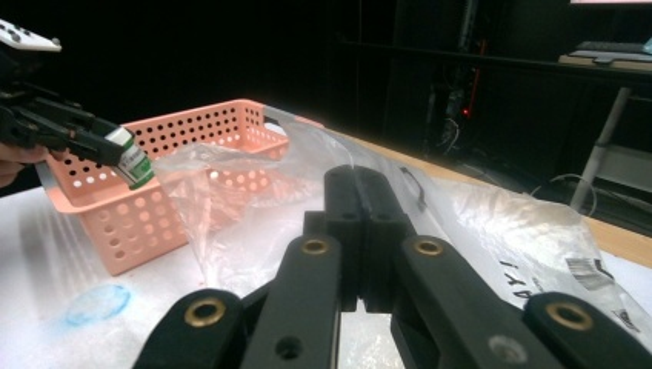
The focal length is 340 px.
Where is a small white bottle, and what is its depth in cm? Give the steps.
Pixel: (134, 171)
Opposite edges: (113, 168), (140, 149)
Size in the image = √((140 − 113)² + (168 − 149)²) = 33 px
Physical size ≈ 3.1 cm
Distance from the camera = focal length × physical size / size in the image = 340 × 3.1 / 33 = 31.9 cm
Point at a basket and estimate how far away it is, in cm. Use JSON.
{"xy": [129, 219], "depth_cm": 30.5}
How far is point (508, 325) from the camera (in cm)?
5.1
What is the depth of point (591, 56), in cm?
100.5
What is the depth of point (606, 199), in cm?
144.8
